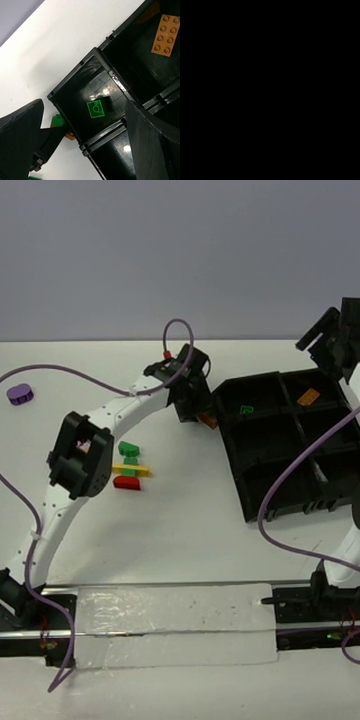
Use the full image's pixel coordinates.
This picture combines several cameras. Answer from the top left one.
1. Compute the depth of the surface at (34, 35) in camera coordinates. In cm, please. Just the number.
45.5
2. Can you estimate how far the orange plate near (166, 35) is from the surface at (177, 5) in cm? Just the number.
4.9
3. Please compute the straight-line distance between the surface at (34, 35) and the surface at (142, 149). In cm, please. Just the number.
42.5
